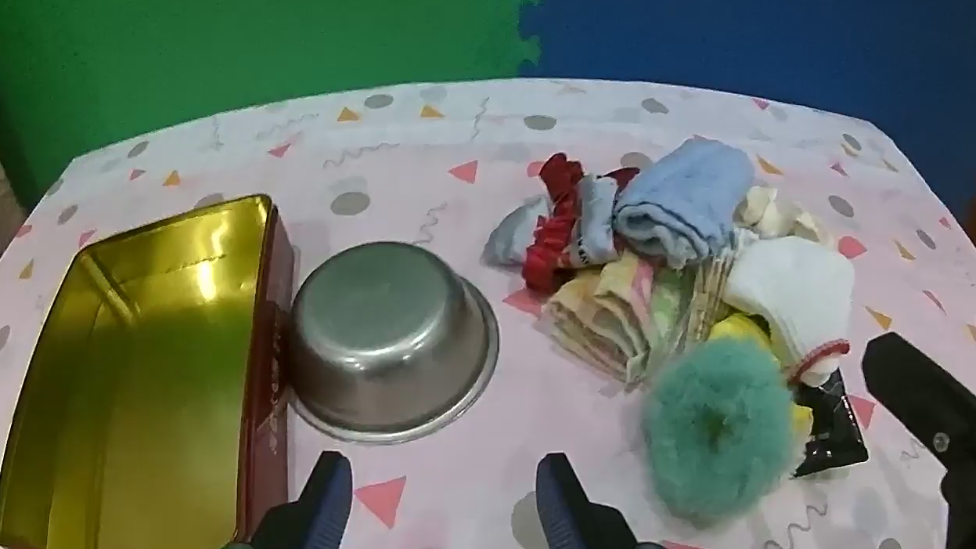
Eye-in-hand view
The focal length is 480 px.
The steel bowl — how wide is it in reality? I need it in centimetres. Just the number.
12
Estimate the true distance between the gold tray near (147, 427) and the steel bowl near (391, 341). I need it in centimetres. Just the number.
17
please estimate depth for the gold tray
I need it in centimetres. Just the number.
25
